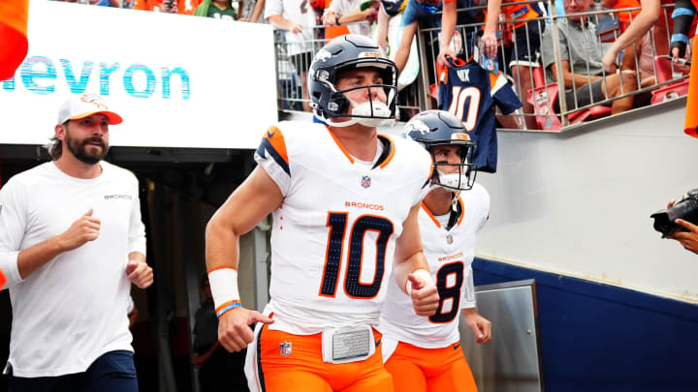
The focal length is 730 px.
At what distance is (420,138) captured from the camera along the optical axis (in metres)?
4.41

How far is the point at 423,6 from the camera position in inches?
254

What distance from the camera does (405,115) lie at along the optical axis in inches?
285

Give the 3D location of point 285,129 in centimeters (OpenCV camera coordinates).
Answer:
(-26, -27, 300)

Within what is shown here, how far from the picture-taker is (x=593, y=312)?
5.53 metres

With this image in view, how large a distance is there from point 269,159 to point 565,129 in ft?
11.4

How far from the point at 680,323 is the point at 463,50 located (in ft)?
9.63

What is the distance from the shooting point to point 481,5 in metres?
6.38

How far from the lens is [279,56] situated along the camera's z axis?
8.92 meters

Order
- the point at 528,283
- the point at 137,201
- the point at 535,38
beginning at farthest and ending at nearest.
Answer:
the point at 535,38 > the point at 528,283 > the point at 137,201

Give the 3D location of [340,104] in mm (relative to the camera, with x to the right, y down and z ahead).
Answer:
(-35, -394, 3141)

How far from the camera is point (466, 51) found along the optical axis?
6.42 m

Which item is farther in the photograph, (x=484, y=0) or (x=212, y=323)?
(x=212, y=323)

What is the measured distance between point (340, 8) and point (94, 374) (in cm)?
506

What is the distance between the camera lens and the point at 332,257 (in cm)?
298

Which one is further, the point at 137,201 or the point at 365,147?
the point at 137,201

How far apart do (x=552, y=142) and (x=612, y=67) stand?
0.77 m

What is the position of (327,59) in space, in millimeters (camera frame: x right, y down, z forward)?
(-95, -598, 3207)

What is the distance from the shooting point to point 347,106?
314cm

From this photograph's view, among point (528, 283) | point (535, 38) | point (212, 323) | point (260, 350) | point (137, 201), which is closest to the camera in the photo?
point (260, 350)

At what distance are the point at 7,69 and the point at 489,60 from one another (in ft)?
15.0

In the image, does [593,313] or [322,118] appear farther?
[593,313]

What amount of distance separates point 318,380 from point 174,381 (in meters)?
8.01
